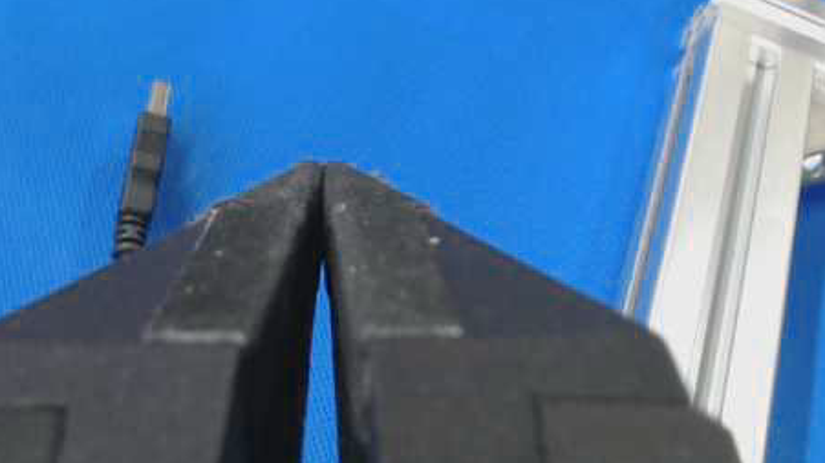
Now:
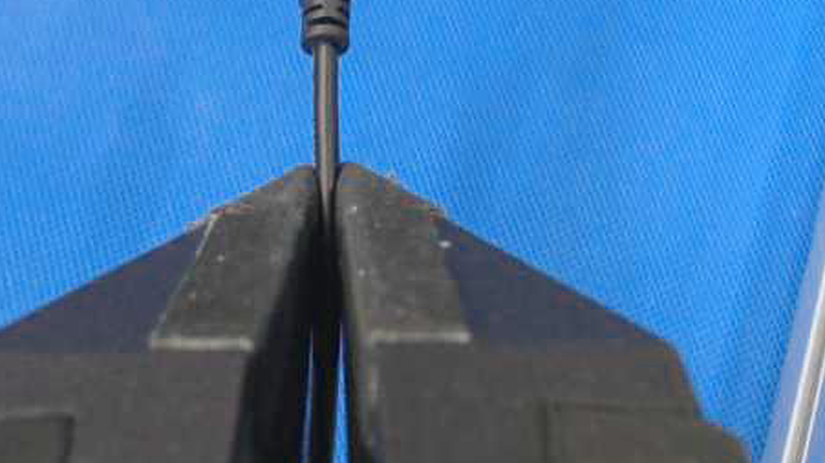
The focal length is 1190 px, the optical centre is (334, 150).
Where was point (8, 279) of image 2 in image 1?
out of view
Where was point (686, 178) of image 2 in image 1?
hidden
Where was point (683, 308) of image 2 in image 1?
out of view
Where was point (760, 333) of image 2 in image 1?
out of view
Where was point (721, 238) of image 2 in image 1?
hidden
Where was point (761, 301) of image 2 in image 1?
out of view
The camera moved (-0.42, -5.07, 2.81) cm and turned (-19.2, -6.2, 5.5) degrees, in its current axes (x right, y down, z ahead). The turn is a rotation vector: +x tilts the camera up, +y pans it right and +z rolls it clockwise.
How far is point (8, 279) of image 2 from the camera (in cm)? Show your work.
In image 1: out of view, so can't triangulate
Depth by eye ≈ 22.0 cm
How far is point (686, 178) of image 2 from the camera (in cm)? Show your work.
In image 1: hidden, so can't triangulate
Depth by eye ≈ 23.4 cm
